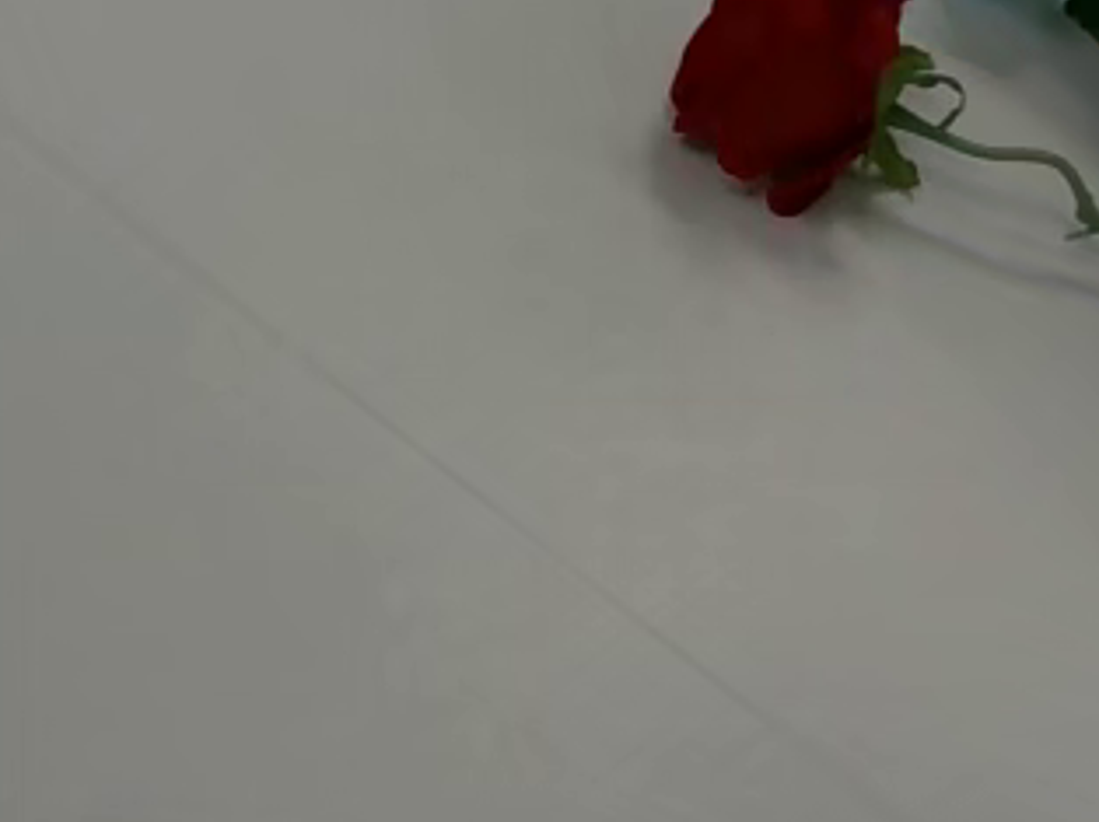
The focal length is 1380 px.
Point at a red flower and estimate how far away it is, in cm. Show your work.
Location: (789, 57)
Endpoints: (707, 11), (876, 96)
Size in the image = √((876 − 707)² + (96 − 11)²) = 189 px
Real size ≈ 5.7 cm
Depth = focal length × real size / size in the image = 1380 × 5.7 / 189 = 41.6 cm
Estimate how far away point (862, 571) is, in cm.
36.7
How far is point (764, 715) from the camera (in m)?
0.335
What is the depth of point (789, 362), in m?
0.403
